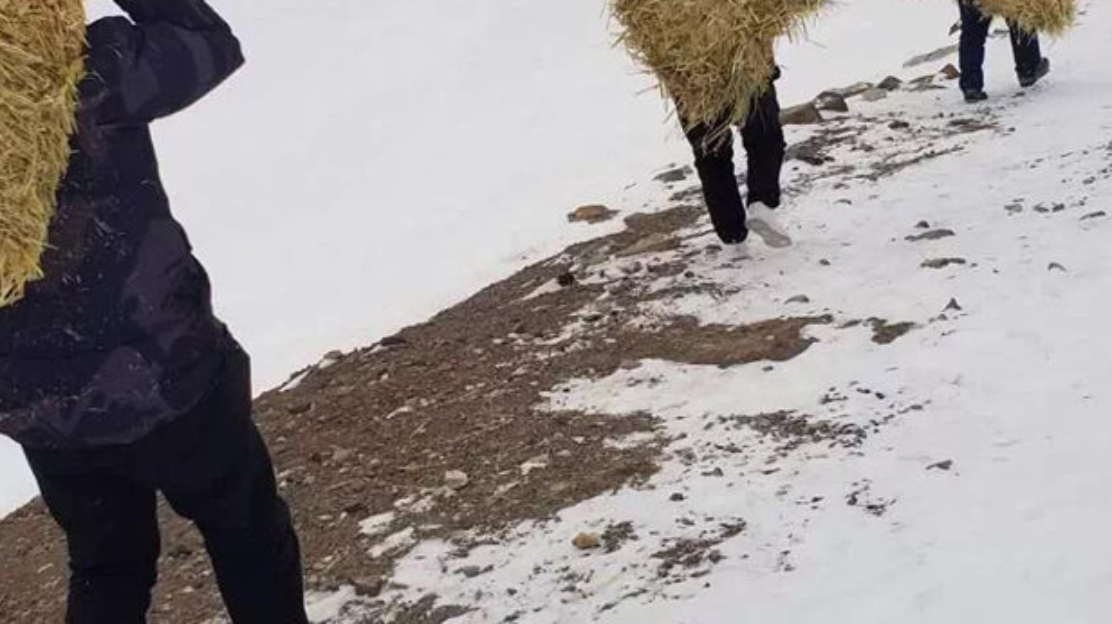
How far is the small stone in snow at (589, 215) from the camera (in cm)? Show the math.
Edge pixels: (568, 213), (616, 213)
Real span ~ 32.4 cm
Span in pixels = 616 - 568 = 48 px
Focal length ~ 1490 px
Depth = focal length * real span / span in pixels = 1490 * 32.4 / 48 = 1005.8 cm
